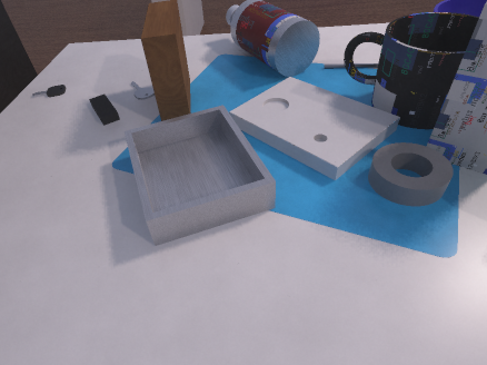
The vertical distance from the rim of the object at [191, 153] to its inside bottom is 1.0 inches.
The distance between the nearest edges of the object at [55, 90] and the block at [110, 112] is 2.8 inches.
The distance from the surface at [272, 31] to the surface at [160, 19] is 5.6 inches.
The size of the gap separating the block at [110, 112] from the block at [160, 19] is 2.1 inches.
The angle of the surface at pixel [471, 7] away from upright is 8°.
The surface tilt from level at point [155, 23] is 0°.
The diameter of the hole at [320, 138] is 0.5 inches.
